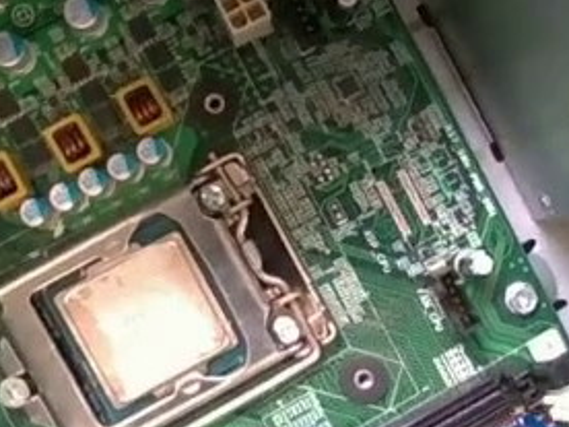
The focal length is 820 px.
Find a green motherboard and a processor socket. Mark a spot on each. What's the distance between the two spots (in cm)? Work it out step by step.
Green motherboard: at (97, 176), depth ~ 18.4 cm
Processor socket: at (186, 310), depth ~ 18.9 cm
Gap across the image ~ 3.6 cm
Depth gap = 18.9 - 18.4 = 0.5 cm
Straight-line distance = sqrt(gap across the image**2 + depth gap**2) = sqrt(3.6**2 + 0.5**2) = 3.6 cm
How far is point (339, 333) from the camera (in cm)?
19.7
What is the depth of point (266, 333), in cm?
19.1
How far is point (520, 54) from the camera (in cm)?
16.9
